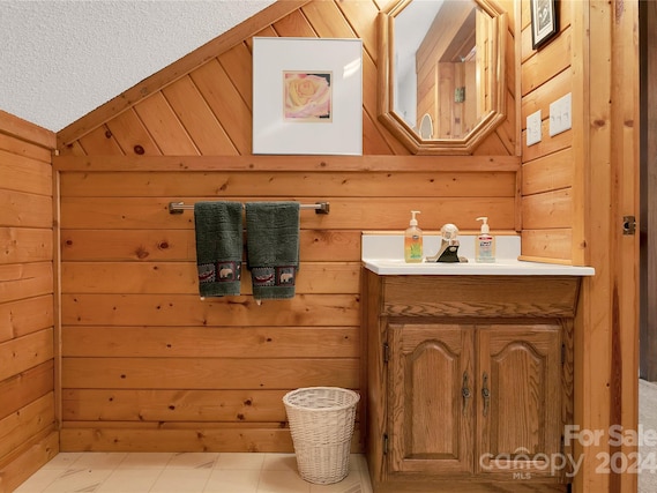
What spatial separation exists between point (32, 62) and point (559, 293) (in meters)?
2.01

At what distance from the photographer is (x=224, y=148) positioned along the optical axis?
2.06 meters

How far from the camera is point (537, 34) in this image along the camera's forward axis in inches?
74.4

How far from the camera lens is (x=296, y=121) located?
80.8 inches

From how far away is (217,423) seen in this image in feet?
6.76

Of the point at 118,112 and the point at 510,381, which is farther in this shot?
the point at 118,112

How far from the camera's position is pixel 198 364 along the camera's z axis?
206 cm

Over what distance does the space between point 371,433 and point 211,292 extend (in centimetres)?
83

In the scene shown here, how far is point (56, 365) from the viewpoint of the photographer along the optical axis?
202cm

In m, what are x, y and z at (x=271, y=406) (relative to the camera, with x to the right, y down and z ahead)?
(-0.24, 0.69, 2.06)

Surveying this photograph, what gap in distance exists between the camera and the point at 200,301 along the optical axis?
2.06 metres

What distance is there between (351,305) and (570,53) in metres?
1.24

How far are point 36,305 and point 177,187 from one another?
2.40ft

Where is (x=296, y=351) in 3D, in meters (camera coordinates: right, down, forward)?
(-0.14, 0.45, 2.07)

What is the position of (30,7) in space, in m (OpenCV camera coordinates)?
(-0.98, -0.78, 1.55)

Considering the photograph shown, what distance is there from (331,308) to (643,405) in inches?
70.5

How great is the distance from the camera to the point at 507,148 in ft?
6.88

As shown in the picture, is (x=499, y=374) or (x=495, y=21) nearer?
(x=499, y=374)

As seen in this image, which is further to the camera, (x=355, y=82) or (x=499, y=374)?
(x=355, y=82)

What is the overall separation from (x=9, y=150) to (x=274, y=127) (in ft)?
3.30

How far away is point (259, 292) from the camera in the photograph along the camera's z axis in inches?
76.3
